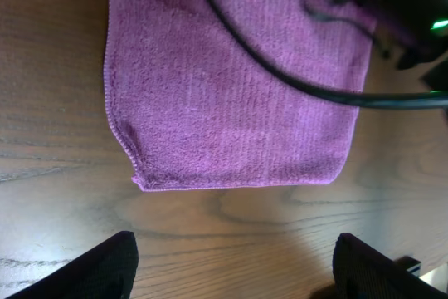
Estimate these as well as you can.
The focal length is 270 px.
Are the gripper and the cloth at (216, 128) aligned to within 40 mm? Yes
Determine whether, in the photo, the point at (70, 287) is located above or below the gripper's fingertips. Below
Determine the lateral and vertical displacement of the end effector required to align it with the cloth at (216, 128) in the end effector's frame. Left by 14 mm and down by 21 mm
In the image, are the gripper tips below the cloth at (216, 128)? Yes
